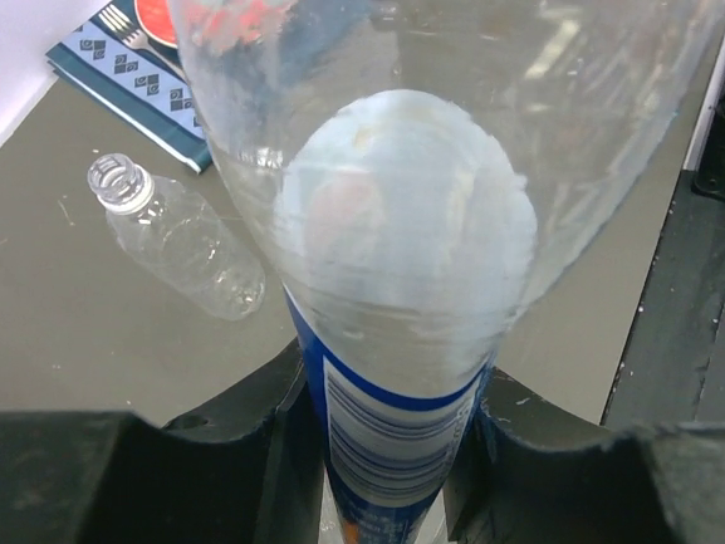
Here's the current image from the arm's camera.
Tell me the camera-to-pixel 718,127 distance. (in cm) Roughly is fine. 45
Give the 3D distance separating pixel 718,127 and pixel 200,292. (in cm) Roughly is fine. 50
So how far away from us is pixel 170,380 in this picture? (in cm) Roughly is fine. 45
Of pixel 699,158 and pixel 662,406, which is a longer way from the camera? pixel 699,158
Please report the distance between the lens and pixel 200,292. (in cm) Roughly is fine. 38
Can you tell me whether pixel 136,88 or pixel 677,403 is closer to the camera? pixel 677,403
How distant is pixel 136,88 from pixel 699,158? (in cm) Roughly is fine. 62
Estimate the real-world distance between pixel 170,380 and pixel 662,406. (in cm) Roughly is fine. 42
